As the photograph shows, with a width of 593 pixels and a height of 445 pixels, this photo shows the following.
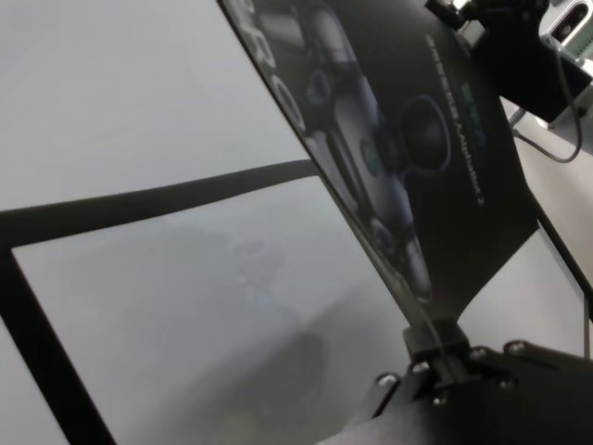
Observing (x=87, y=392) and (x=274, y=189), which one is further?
(x=274, y=189)

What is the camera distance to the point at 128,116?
0.948ft

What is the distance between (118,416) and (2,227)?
3.34 inches

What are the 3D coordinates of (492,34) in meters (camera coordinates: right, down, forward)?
(0.124, -0.130, 0.370)

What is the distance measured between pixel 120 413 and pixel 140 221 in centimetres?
9.1

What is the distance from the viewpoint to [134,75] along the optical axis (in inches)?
12.01

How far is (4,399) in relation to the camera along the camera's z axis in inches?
7.44

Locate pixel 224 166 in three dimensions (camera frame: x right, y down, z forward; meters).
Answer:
(-0.046, -0.039, 0.329)

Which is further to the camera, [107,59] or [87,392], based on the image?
[107,59]

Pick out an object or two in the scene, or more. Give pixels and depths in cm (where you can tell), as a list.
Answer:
- poster (408,158)
- table (140,111): 29.7 cm

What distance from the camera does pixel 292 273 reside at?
0.33 meters

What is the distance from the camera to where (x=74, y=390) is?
0.678 feet

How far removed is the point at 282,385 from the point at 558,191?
57.68 inches

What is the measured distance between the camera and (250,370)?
0.878 feet

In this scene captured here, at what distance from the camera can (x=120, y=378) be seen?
0.725 feet

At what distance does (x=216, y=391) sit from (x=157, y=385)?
0.095 ft

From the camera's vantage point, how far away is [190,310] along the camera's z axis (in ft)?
0.85
